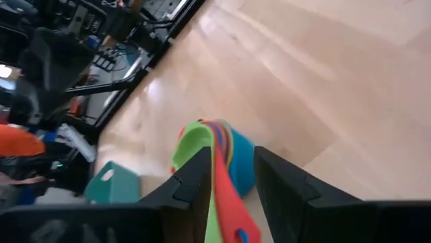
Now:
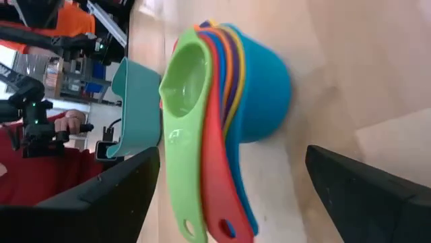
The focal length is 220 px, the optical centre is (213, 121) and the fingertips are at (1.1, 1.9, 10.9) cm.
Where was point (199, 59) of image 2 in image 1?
[199, 138]
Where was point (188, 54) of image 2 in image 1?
[193, 135]
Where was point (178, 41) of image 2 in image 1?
[185, 129]
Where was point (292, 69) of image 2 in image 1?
[256, 145]
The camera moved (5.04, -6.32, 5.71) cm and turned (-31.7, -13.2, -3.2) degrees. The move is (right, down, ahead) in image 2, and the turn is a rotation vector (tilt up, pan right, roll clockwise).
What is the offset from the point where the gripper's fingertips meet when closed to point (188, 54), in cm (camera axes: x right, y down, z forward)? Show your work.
Same point in image 1: (193, 135)
Lens distortion: small
Corrected for the turn = (193, 135) rotated by (31.7, 13.2, 3.2) degrees = (249, 3)
Parallax in x = 249 - 188 = 61 px
Pixels from centre = 249 - 213 = 36 px
Depth = (focal length * move right - pixels from centre * move ahead) / parallax = (220 * 5.04 - 36 * 5.71) / 61 = (1108.8 - 205.56) / 61 = 903.24 / 61 = 14.8 cm
Right of the camera = (x - centre x) * depth / focal length = (188 - 213) * 14.8 / 220 = -1.7 cm
Down from the camera = (y - centre y) * depth / focal length = (54 - 121) * 14.8 / 220 = -4.5 cm
Offset = (right, down, depth) - fingertips = (-1.7, -4.5, 14.8) - (1.1, 1.9, 10.9) = (-2.8, -6.4, 3.9) cm
Between the fingers? no
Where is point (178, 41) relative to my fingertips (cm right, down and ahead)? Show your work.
Same point in image 1: (185, 129)
Lens distortion: small
Corrected for the turn = (185, 129) rotated by (31.7, 13.2, 3.2) degrees = (240, -5)
Parallax in x = 240 - 178 = 62 px
Pixels from centre = 240 - 213 = 27 px
Depth = (focal length * move right - pixels from centre * move ahead) / parallax = (220 * 5.04 - 27 * 5.71) / 62 = (1108.8 - 154.17) / 62 = 954.63 / 62 = 15.4 cm
Right of the camera = (x - centre x) * depth / focal length = (178 - 213) * 15.4 / 220 = -2.5 cm
Down from the camera = (y - centre y) * depth / focal length = (41 - 121) * 15.4 / 220 = -5.6 cm
Offset = (right, down, depth) - fingertips = (-2.5, -5.6, 15.4) - (1.1, 1.9, 10.9) = (-3.6, -7.5, 4.5) cm
Between the fingers? no
